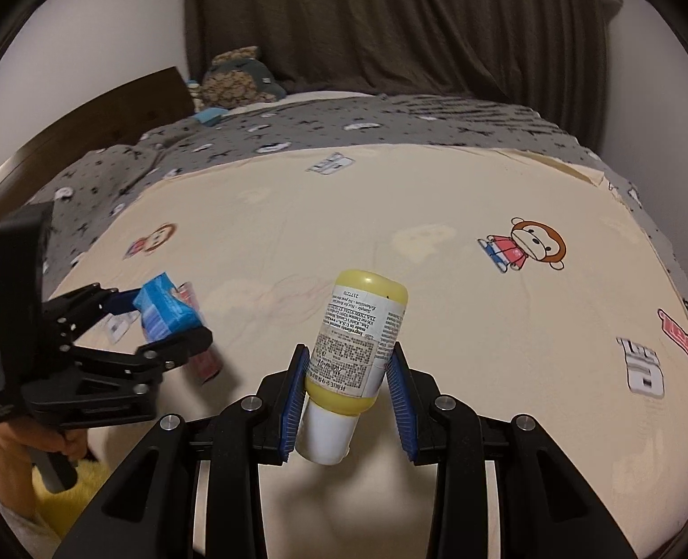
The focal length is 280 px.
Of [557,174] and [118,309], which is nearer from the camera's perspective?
[118,309]

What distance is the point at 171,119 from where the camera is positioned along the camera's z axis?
1.162 meters

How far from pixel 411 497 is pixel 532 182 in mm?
459

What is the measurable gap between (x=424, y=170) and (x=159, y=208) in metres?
0.554

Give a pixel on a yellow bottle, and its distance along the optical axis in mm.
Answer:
(357, 344), 96 mm

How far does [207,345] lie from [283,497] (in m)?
0.115

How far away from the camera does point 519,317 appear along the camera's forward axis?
0.678 feet

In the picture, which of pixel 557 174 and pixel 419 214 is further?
pixel 557 174

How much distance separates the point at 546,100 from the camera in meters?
0.937

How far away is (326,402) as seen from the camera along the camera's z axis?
0.097 m

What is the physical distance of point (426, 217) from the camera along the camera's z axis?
32.2 cm

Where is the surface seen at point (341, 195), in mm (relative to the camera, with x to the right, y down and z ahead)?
(-4, -120, 383)

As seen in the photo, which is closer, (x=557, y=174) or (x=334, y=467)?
(x=334, y=467)

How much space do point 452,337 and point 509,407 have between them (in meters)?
0.074

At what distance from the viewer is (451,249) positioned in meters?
0.278

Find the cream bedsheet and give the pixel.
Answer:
(390, 206)

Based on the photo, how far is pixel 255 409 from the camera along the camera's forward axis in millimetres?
71

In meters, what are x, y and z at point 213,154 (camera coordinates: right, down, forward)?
(-0.388, -0.375, 0.698)

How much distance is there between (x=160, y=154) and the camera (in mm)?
845
